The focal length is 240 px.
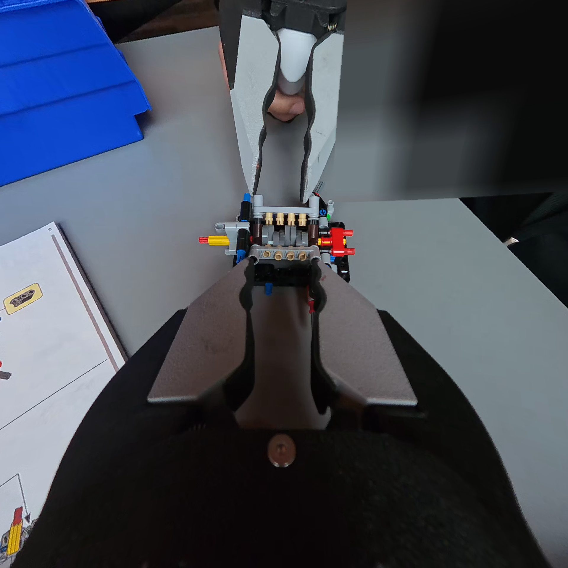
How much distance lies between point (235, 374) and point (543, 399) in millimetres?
209

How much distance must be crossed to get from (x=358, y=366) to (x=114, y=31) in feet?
1.68

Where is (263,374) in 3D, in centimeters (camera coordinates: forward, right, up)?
(15.8, -1.4, -6.0)

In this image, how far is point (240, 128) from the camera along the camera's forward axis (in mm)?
157

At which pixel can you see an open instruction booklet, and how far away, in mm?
(46, 338), 159 mm

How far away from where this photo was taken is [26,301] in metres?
0.17

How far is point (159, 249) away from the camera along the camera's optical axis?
19.5cm

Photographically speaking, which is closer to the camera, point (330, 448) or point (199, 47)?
point (330, 448)

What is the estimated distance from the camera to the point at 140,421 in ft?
0.19

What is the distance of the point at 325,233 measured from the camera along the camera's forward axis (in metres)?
0.17

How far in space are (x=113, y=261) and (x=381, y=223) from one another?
0.23 meters

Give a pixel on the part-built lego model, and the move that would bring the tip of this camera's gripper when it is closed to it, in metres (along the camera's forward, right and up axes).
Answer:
[285,239], offset (0.014, 0.002, 0.016)

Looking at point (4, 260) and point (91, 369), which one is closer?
point (91, 369)

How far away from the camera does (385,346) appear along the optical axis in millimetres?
78

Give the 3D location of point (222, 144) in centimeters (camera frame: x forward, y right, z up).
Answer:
(24.8, -6.4, 14.5)

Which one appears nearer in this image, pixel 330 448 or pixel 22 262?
pixel 330 448

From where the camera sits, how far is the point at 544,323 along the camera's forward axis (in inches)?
6.99

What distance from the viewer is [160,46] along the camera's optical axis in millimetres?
323

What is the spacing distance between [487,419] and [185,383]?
0.19 meters

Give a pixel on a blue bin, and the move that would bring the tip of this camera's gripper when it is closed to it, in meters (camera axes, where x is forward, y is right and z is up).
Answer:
(61, 92), offset (0.032, -0.171, 0.133)
